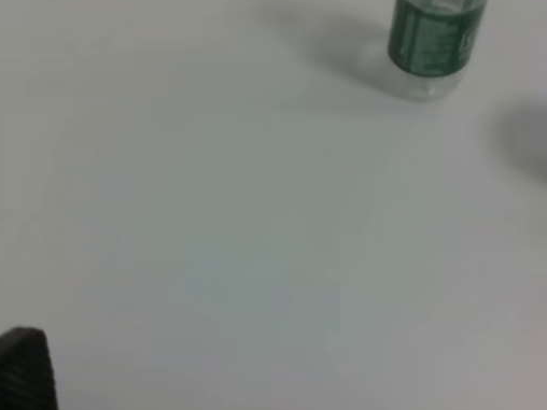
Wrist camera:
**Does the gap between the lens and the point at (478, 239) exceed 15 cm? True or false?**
True.

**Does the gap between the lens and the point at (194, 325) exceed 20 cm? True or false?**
True.

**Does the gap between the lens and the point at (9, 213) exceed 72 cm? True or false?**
False.

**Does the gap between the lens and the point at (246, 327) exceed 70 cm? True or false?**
False.

